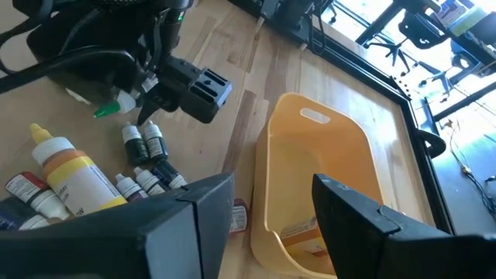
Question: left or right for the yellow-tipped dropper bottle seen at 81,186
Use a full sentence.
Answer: For alignment with the yellow-tipped dropper bottle seen at 81,186, the direction of travel is left.

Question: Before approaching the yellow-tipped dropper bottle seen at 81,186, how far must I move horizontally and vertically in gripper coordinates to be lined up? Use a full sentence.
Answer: It's 14.8 cm left and 5.0 cm down in the gripper's frame.

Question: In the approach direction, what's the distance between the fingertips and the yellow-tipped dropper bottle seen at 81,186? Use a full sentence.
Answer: The remaining forward travel before the fingers are even with the yellow-tipped dropper bottle seen at 81,186 is 7.8 cm.

